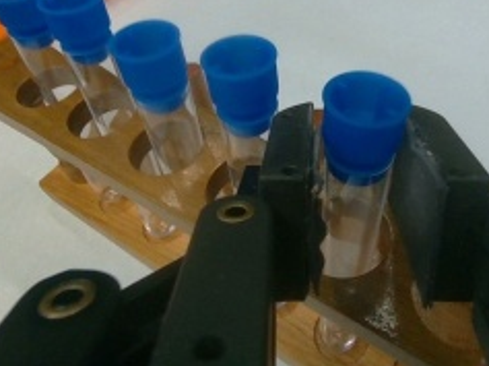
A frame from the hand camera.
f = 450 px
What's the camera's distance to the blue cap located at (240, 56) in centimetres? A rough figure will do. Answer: Its depth is about 8 centimeters.
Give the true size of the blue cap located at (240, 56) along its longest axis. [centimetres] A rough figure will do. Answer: around 2 centimeters
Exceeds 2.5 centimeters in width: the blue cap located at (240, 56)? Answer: No
